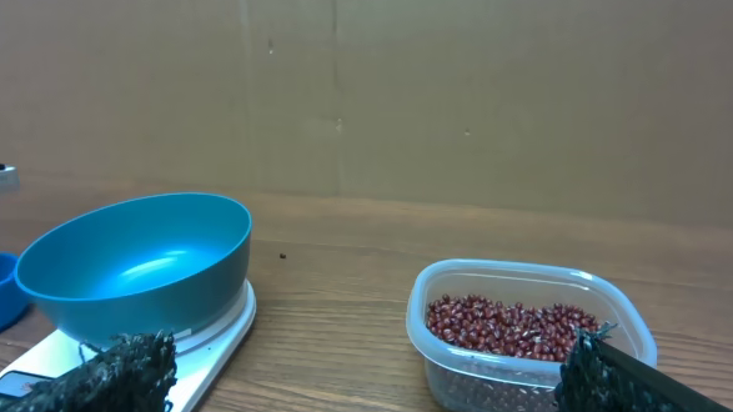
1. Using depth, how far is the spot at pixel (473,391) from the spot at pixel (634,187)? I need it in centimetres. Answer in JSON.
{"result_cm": 44.8}
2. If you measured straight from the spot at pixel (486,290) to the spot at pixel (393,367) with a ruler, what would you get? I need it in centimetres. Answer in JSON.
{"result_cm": 10.0}
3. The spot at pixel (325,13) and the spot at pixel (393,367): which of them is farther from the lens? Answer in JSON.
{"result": "spot at pixel (325,13)"}
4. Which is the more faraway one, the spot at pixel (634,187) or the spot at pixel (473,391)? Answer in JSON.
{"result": "spot at pixel (634,187)"}
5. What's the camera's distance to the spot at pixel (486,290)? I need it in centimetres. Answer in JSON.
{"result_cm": 33.9}
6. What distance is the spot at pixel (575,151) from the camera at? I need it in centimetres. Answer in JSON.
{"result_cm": 55.4}
